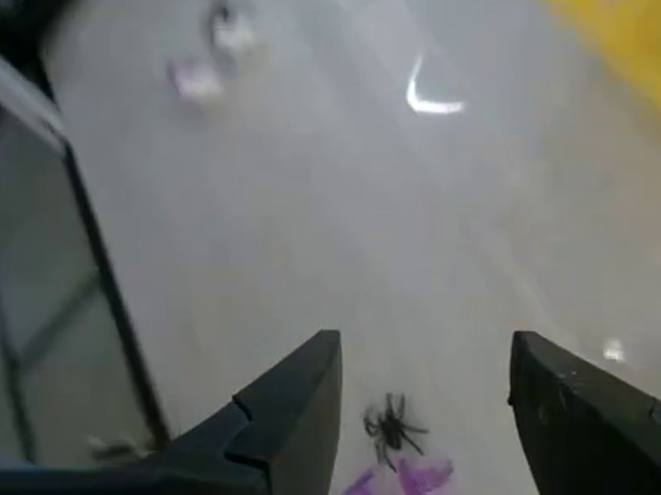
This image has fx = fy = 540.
How far should I advance the hand so its fingertips are level with the black spider at column 388, row 429? Use a full sentence.
Along where the gripper points, the separation between its tips and the black spider at column 388, row 429 is 112 millimetres.
Give me the in-plane correction for aiming the gripper at the black spider at column 388, row 429. Use a full sentence.
The end effector points straight at the black spider at column 388, row 429 after shifting 11 millimetres left and 101 millimetres down.
